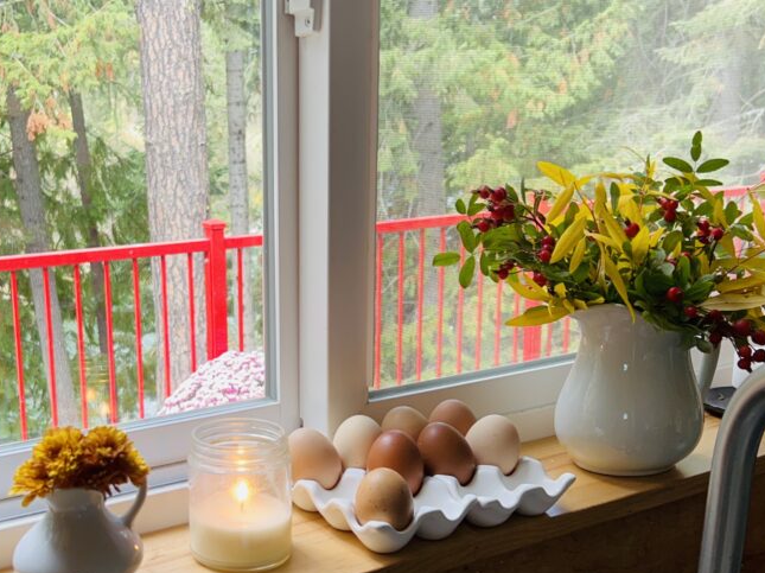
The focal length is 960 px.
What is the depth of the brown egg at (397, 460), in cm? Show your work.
Endpoints: (370, 447), (424, 477)
True span ≈ 7.0 cm
Span in the image = √((424 - 370)² + (477 - 447)²) = 62 px
Distance from the camera = focal length × true span / span in the image = 960 × 7.0 / 62 = 108.4 cm
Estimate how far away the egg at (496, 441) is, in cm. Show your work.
Endpoints: (502, 415), (502, 473)
True span ≈ 7.0 cm
Span in the image = 473 - 415 = 58 px
Distance from the camera = focal length × true span / span in the image = 960 × 7.0 / 58 = 115.9 cm
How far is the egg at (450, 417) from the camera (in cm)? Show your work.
Endpoints: (434, 406), (474, 423)
True span ≈ 5.4 cm
Span in the image = √((474 - 434)² + (423 - 406)²) = 43 px
Distance from the camera = focal length × true span / span in the image = 960 × 5.4 / 43 = 120.6 cm
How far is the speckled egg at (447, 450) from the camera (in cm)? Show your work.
Endpoints: (430, 422), (468, 484)
True span ≈ 8.4 cm
Span in the image = √((468 - 430)² + (484 - 422)²) = 73 px
Distance from the camera = focal length × true span / span in the image = 960 × 8.4 / 73 = 110.5 cm
